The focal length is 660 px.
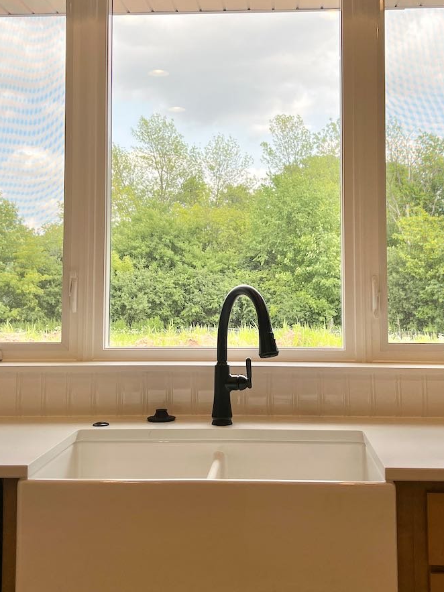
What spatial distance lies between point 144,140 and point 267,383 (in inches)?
35.8

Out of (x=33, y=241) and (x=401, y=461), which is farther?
(x=33, y=241)

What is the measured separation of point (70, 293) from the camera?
2.20 m

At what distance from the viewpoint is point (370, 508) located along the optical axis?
4.72ft

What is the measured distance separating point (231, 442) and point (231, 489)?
18.5 inches

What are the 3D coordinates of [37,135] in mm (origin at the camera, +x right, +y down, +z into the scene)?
(-627, -549, 2219)

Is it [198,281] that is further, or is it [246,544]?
[198,281]

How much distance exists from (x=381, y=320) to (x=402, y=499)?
75 cm

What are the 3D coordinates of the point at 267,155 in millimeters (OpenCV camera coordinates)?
(156, -478, 2192)

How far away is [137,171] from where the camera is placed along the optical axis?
7.28 feet

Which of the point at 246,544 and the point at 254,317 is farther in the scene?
the point at 254,317

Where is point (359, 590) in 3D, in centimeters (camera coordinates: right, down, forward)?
(29, 61, 144)

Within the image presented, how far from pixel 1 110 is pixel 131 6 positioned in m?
0.57

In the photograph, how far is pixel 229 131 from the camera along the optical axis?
7.23 ft

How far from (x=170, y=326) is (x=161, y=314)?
5 centimetres

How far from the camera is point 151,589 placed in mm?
1462

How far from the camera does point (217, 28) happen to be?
220 centimetres

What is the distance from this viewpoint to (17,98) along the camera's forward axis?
222cm

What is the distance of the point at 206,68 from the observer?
2205 mm

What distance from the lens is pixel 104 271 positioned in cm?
221

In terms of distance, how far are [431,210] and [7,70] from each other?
1.51 m
